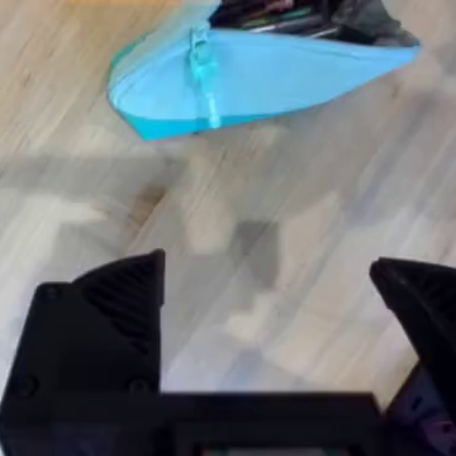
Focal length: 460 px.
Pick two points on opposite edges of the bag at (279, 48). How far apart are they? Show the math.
True size: about 23.8 cm
Edges: (109, 84), (400, 24)
Size in pixels = sqrt((400 - 109)^2 + (84 - 24)^2) = 297 px
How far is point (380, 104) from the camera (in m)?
0.422
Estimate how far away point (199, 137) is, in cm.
39.7
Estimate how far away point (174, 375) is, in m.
0.400
